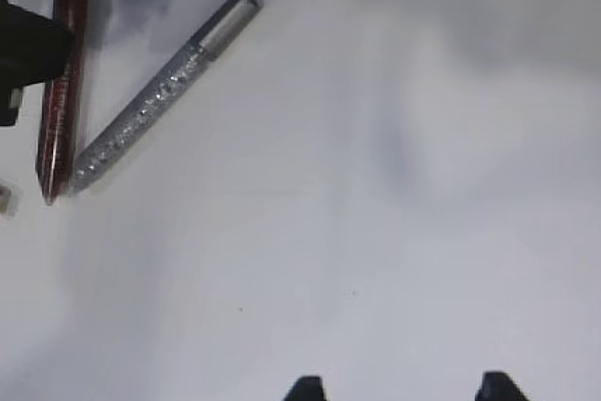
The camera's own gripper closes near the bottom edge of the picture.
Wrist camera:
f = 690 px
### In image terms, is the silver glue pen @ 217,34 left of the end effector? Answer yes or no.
Yes.

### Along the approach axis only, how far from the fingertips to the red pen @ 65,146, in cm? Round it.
23 cm in the pointing direction.

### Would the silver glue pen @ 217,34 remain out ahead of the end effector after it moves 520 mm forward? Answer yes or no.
No.

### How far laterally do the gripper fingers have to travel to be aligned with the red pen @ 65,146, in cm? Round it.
Looks like 16 cm left.

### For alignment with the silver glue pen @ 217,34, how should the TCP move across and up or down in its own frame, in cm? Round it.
It's 7 cm left and 3 cm up.

